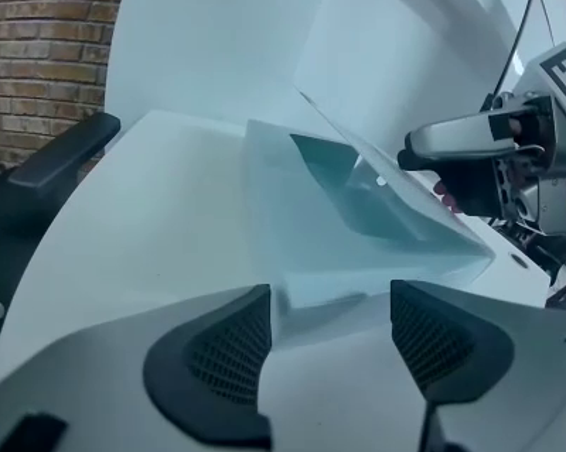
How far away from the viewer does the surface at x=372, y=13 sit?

About 17.7 inches

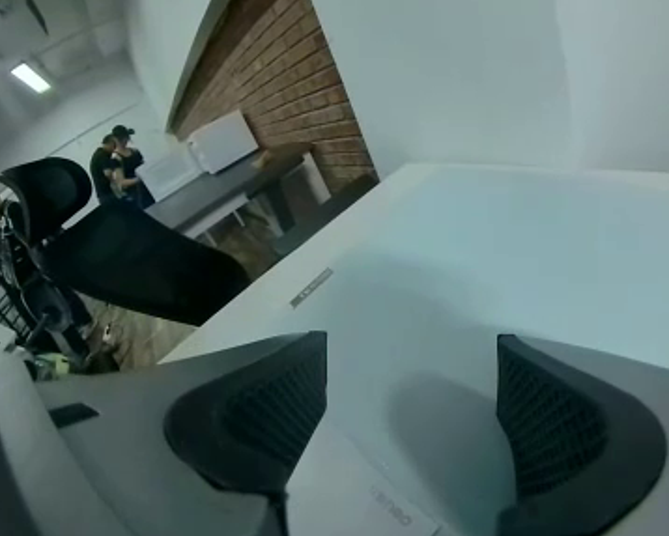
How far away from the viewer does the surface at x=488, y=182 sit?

About 12.6 inches

